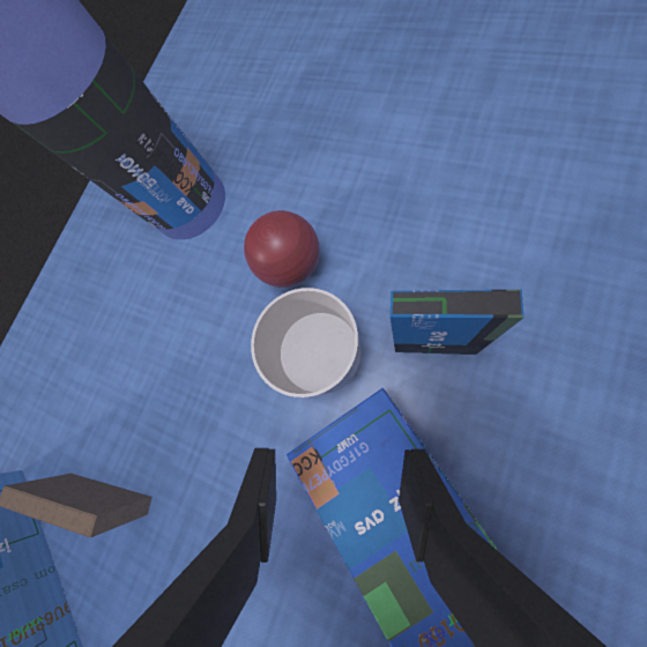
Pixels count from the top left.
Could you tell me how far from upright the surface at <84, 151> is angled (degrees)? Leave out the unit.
0

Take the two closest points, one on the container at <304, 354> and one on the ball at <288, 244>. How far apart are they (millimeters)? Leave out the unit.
11

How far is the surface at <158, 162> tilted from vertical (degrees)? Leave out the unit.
0

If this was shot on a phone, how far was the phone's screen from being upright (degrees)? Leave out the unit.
70

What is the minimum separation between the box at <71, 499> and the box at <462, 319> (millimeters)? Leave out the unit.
162

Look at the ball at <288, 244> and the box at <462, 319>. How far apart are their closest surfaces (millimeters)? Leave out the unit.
56

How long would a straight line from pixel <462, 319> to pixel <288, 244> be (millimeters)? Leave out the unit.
95

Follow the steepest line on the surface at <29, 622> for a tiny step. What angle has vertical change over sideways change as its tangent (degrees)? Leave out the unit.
90

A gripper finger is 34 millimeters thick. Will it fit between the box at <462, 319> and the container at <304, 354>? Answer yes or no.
No

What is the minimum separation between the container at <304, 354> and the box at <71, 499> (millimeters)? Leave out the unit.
101

